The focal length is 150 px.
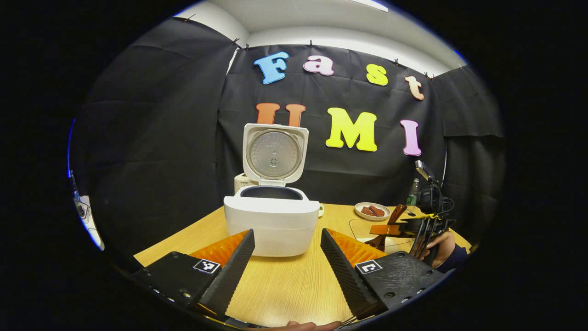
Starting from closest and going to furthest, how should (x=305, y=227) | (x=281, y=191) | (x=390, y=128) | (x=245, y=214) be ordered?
(x=245, y=214) < (x=305, y=227) < (x=281, y=191) < (x=390, y=128)

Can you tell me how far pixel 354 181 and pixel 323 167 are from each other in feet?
0.713

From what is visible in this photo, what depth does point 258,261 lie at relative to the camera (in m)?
0.278

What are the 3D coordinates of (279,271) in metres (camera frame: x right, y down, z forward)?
(-0.032, 0.267, 0.253)

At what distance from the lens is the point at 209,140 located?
0.773 meters

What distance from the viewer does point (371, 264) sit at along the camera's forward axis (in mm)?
62

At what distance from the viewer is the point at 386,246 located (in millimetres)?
332

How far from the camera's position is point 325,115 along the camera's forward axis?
0.820m

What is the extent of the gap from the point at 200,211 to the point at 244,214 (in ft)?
2.342

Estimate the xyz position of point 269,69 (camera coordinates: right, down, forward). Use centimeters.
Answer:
(-16.5, -77.6, 79.7)

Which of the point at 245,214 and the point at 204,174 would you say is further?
the point at 204,174

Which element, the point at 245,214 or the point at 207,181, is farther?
the point at 207,181

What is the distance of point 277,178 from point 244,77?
0.853 meters

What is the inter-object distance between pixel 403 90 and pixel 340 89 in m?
0.496

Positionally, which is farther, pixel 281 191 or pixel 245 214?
pixel 281 191

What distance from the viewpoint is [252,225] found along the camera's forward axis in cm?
26.1

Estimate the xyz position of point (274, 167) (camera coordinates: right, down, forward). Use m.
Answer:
(-0.069, 0.001, 0.528)

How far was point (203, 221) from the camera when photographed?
436mm

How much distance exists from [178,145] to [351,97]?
41.56 inches

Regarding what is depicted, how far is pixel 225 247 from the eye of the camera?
9.7cm

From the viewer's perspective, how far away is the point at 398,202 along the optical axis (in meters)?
0.788

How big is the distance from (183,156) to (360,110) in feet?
3.535

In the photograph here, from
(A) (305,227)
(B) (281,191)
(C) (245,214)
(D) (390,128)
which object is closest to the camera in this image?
(C) (245,214)
